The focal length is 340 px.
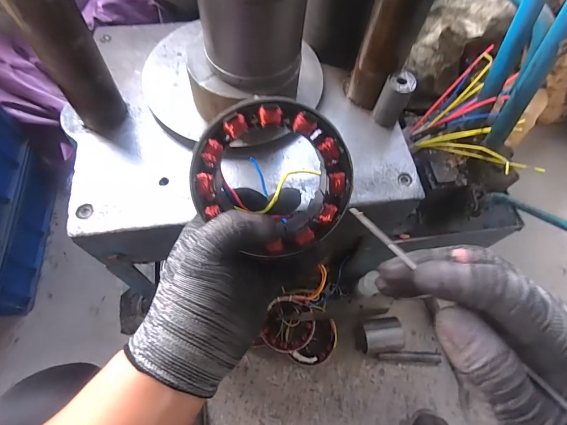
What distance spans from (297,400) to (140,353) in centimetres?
61.8

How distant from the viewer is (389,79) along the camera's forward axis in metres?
0.457

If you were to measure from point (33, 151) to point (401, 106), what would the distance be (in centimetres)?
81.0

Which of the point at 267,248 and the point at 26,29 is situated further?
the point at 26,29

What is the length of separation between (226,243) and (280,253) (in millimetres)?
56

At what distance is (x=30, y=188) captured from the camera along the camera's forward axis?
2.550 feet

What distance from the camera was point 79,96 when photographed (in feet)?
1.350

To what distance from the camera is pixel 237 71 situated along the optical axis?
394mm

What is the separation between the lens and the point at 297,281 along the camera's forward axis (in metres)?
0.828

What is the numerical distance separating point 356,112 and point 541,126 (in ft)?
3.221

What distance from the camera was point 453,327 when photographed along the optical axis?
0.182 m

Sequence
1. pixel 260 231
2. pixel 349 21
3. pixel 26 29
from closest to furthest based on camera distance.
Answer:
pixel 260 231 < pixel 26 29 < pixel 349 21

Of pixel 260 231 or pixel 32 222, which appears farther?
pixel 32 222

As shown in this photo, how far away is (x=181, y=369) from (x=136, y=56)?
511 millimetres

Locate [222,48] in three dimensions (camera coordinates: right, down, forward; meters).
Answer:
(-0.070, -0.186, 0.380)

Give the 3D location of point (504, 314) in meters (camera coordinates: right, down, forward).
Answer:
(0.112, 0.052, 0.181)

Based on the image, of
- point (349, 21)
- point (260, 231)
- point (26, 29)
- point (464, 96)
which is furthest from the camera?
point (464, 96)

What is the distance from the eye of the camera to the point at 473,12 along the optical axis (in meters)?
0.588

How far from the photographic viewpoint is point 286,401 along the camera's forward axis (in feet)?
2.415

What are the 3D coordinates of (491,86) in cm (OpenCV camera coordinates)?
(30.8, -18.8, 51.4)

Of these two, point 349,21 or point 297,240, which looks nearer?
point 297,240

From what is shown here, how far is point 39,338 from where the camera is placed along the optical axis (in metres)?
0.757

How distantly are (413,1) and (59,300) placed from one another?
35.46 inches
